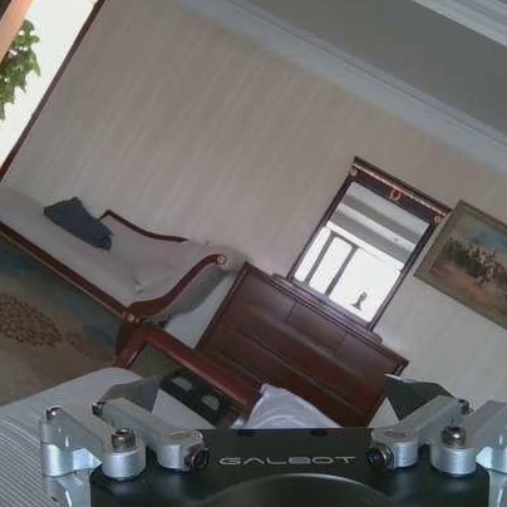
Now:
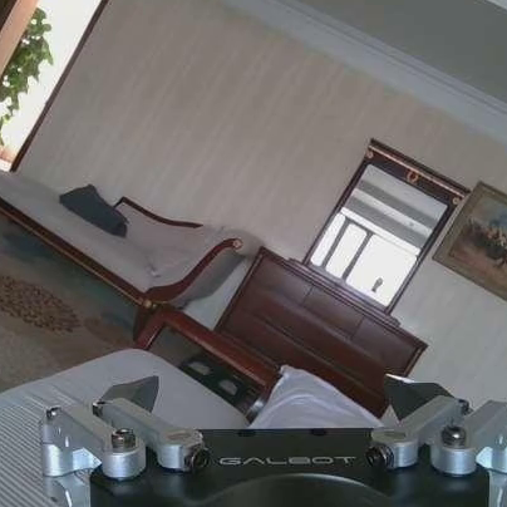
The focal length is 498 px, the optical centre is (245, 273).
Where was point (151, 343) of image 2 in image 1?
[131, 361]
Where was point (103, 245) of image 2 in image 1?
[87, 258]
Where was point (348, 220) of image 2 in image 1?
[333, 233]
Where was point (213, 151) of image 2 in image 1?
[199, 166]
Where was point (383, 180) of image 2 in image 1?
[367, 196]
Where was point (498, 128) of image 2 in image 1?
[479, 149]
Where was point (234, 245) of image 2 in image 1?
[218, 260]
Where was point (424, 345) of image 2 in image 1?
[405, 362]
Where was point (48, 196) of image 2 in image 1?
[32, 208]
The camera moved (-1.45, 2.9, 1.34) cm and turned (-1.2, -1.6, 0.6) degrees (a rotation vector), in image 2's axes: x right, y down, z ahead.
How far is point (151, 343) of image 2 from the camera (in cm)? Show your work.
In image 1: (131, 361)
Lens distortion: small
Corrected for the turn = (131, 361) rotated by (1.2, 1.6, -0.6) degrees = (147, 351)
Shift in y = 351 - 343 = 8 px, too small to triangulate
Estimated depth: about 159.2 cm
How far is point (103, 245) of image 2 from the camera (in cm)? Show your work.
In image 1: (87, 258)
Lens distortion: small
Corrected for the turn = (87, 258) rotated by (1.2, 1.6, -0.6) degrees = (102, 249)
Shift in y = 249 - 245 = 4 px, too small to triangulate
Estimated depth: about 303.5 cm
